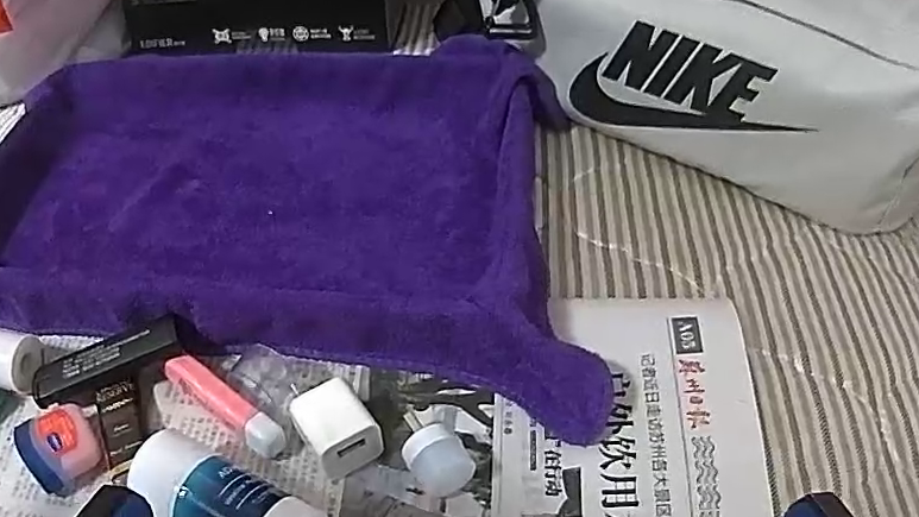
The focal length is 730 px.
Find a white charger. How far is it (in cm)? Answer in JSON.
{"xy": [331, 417], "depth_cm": 28.1}
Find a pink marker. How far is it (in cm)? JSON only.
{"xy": [258, 428], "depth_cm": 28.7}
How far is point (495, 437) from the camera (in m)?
0.30
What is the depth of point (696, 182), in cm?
42.0
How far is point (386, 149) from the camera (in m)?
0.43
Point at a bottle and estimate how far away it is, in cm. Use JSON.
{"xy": [231, 514], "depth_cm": 24.0}
